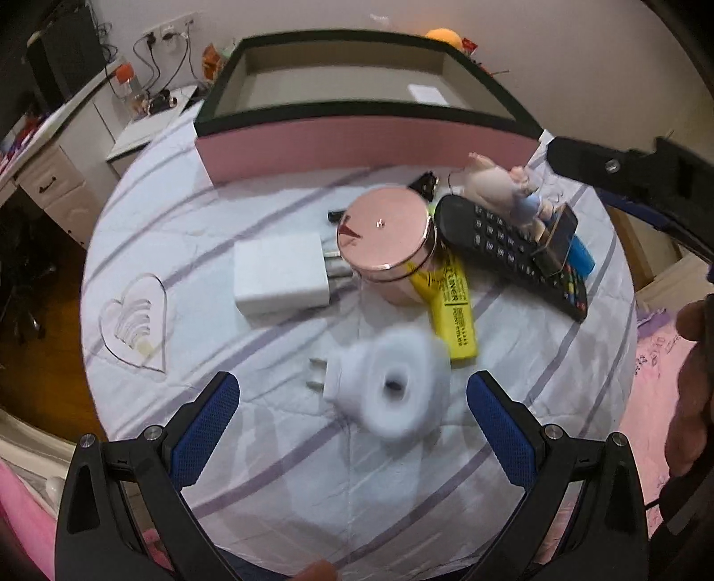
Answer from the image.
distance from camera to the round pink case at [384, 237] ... 5 inches.
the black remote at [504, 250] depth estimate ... 6 inches.
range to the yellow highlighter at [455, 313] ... 6 inches.
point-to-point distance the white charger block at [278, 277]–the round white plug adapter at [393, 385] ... 3 inches.
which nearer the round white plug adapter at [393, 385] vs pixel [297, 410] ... The round white plug adapter at [393, 385].
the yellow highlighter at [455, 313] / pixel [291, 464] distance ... 5 inches.
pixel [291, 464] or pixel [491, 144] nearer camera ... Pixel [291, 464].
